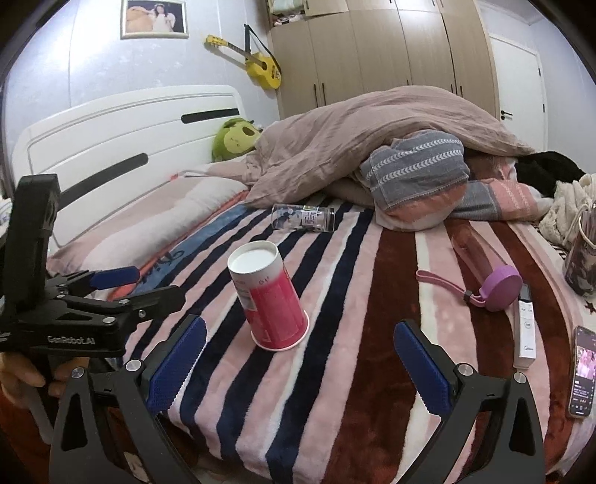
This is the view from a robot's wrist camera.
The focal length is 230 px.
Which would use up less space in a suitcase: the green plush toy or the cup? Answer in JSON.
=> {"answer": "the cup"}
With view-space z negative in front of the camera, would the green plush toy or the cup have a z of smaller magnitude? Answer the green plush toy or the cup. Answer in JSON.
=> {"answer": "the cup"}
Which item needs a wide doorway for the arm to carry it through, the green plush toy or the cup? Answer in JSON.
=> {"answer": "the green plush toy"}
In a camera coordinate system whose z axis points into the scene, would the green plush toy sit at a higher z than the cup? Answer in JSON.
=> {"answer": "yes"}
